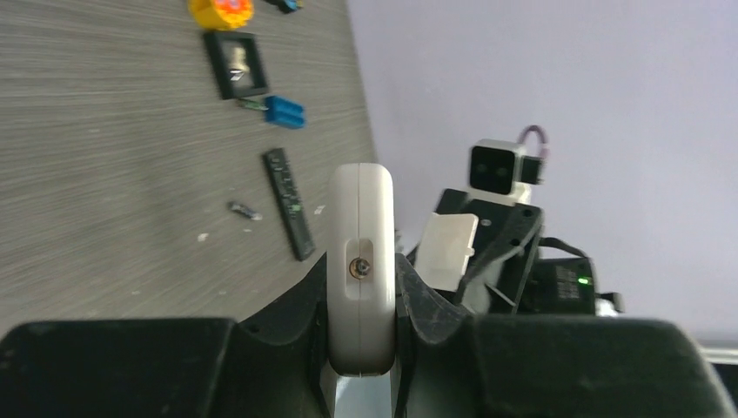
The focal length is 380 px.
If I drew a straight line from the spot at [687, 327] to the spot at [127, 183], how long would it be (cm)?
~98.3 cm
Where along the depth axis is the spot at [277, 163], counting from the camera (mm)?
~473 mm
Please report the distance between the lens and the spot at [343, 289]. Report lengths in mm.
~93 mm
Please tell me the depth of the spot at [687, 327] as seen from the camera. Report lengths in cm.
~74.9 cm
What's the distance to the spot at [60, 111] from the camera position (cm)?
~26.6 cm
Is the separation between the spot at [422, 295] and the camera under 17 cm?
yes
